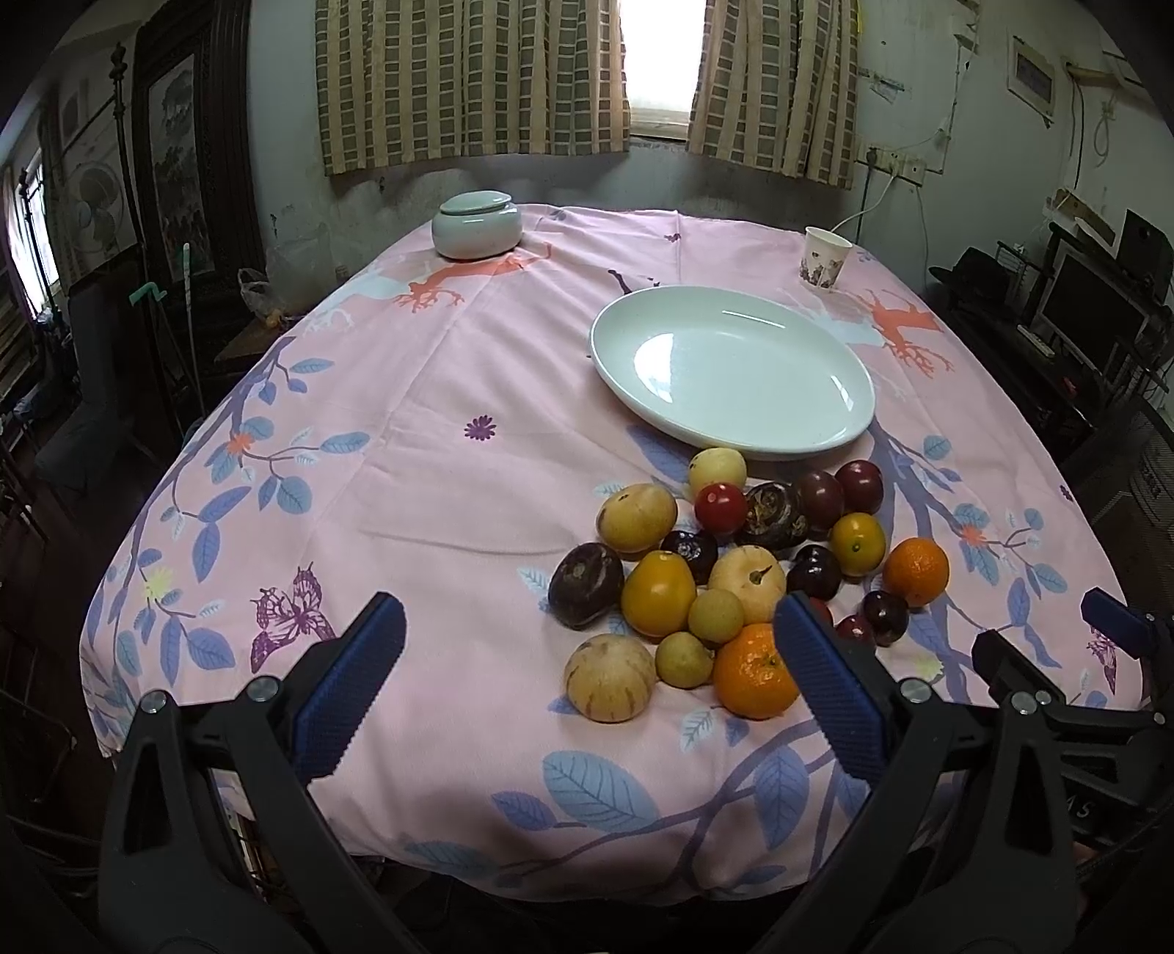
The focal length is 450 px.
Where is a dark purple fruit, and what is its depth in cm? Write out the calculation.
Location: (588, 577)
Edge pixels: (555, 616), (617, 554)
Apparent span = √((617 − 555)² + (616 − 554)²) = 88 px
Actual span ≈ 4.5 cm
Depth = focal length × actual span ÷ apparent span = 450 × 4.5 ÷ 88 = 23.0 cm
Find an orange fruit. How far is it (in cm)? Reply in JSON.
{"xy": [752, 680], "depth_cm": 17.2}
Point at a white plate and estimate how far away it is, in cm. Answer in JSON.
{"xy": [719, 369], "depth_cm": 39.1}
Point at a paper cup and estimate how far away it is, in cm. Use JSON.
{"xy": [825, 249], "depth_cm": 50.4}
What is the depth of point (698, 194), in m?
1.101
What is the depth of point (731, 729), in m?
0.172
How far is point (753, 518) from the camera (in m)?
0.254
